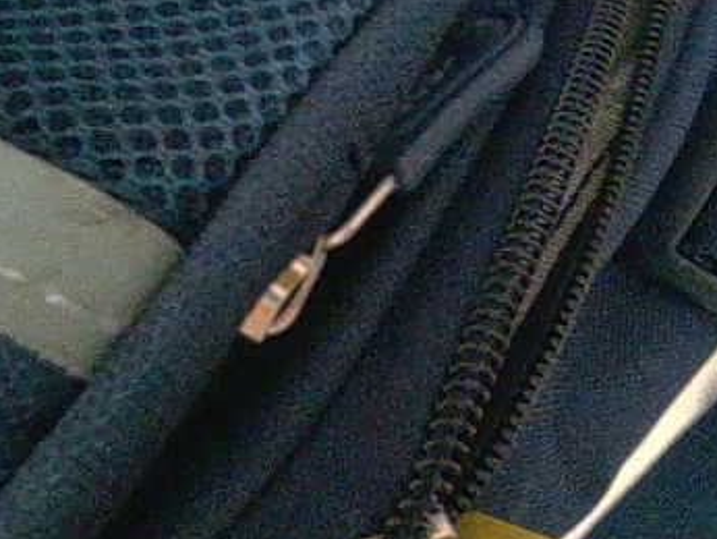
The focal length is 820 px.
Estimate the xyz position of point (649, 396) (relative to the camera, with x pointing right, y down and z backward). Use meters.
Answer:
(0.053, 0.023, -0.144)

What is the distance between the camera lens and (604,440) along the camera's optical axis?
142 millimetres

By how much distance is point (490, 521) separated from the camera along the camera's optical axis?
0.086 metres

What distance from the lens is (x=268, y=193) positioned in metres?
0.074

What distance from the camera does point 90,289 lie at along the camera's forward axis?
0.236 feet

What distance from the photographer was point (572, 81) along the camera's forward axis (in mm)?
93

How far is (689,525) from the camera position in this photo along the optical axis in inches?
6.79

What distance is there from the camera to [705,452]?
176 millimetres

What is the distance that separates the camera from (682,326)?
14.2 cm

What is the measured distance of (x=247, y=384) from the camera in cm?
7.8
